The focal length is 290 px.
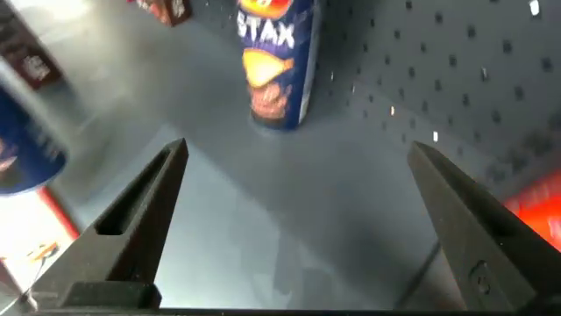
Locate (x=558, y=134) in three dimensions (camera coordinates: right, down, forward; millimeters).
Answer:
(207, -17, 211)

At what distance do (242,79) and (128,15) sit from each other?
0.232 metres

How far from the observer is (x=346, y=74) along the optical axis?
31.1 centimetres

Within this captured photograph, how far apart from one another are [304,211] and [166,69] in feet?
0.882

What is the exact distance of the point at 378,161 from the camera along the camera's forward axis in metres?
0.326

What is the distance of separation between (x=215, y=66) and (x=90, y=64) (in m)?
0.173

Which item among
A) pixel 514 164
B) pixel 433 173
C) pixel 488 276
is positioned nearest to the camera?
pixel 488 276

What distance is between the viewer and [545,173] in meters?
0.224

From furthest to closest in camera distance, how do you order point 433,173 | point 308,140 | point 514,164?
1. point 308,140
2. point 514,164
3. point 433,173

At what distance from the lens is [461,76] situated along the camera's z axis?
0.233 m

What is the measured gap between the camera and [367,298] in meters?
0.256

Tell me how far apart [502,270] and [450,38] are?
8.19 inches

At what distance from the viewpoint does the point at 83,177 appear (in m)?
0.311

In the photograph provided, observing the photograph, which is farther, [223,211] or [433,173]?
[223,211]

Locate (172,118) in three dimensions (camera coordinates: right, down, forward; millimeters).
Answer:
(-132, -47, 353)

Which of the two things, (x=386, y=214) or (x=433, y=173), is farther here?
(x=386, y=214)

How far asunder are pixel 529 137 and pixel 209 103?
0.326 m

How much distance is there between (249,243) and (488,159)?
9.36 inches

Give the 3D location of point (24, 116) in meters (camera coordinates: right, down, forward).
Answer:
(-0.198, -0.032, 0.220)

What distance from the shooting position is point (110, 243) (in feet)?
0.235

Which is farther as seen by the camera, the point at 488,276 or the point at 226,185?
the point at 226,185

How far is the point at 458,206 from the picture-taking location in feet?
0.286

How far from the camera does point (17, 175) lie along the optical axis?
8.79 inches
